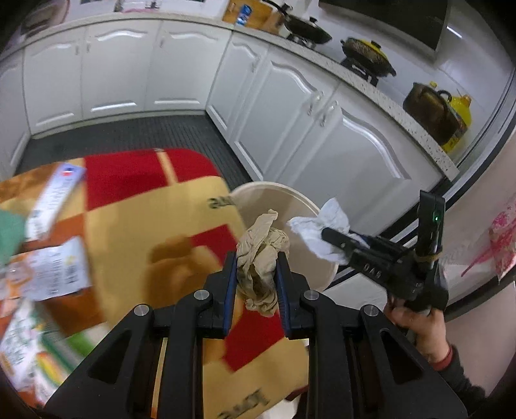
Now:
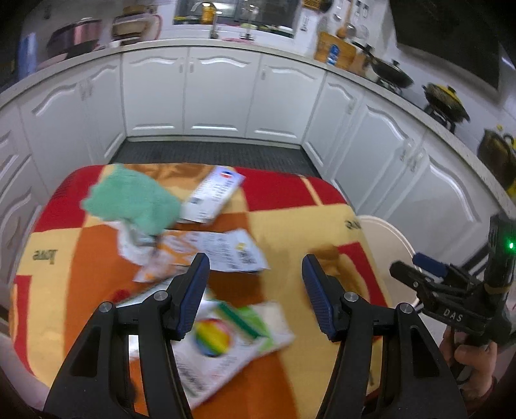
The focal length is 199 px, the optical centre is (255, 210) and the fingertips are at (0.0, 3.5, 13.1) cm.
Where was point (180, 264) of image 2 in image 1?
[15, 297]
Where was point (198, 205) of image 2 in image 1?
[37, 218]
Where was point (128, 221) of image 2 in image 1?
out of view
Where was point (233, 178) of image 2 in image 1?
[72, 175]
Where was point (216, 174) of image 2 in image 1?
[57, 174]
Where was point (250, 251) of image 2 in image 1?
[78, 265]
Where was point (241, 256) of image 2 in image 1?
[69, 273]
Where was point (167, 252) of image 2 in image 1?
[8, 284]
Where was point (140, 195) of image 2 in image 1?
out of view
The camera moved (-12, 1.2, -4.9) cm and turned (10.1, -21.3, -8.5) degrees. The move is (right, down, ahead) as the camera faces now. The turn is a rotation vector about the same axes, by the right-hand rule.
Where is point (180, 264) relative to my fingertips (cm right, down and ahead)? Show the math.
In image 1: (15, 297)
Lens distortion: too large to triangulate
Estimated depth ~ 16.6 cm
Right of the camera ~ -6.8 cm
Down from the camera ~ 4.8 cm
From the fingertips = (right, down, depth) - fingertips = (-6.8, 4.8, 16.6) - (0.0, 3.5, 13.1) = (-6.8, 1.3, 3.5) cm
If I closed now, would that point be between the fingertips? no
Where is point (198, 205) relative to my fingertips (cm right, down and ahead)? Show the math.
In image 1: (37, 218)
Lens distortion: too large to triangulate
Estimated depth ~ 25.8 cm
Right of the camera ~ -7.6 cm
Down from the camera ~ -0.8 cm
From the fingertips = (right, down, depth) - fingertips = (-7.6, -0.8, 25.8) - (0.0, 3.5, 13.1) = (-7.6, -4.3, 12.7) cm
If I closed now, would that point be between the fingertips? no
